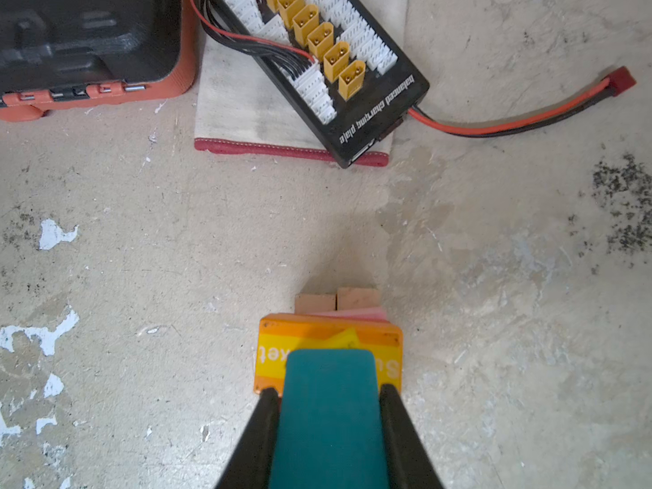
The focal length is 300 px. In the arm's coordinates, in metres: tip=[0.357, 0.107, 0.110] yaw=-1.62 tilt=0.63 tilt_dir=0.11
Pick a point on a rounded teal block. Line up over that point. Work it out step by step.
Rounded teal block: at (329, 424)
Spot straight below the gripper: (317, 408)
Error right in the picture: about 0.005 m
Error up in the picture: about 0.002 m
Picture right, in the arm's axes = (cos(yaw), sin(yaw)) = (cos(-1.62), sin(-1.62)) = (-0.049, -0.999)
Picture up, in the arm's axes = (-sin(yaw), cos(yaw)) = (0.999, -0.049)
Move = error right * picture right + error up * picture up = 0.005 * (-0.049, -0.999) + 0.002 * (0.999, -0.049) = (0.002, -0.005) m
Target = tip + move = (0.357, 0.107) + (0.002, -0.005) = (0.359, 0.102) m
Length of the move = sqrt(0.002^2 + (-0.005)^2) = 0.005 m
Lined up before moving (within 0.02 m)? 0.005 < 0.02, so yes
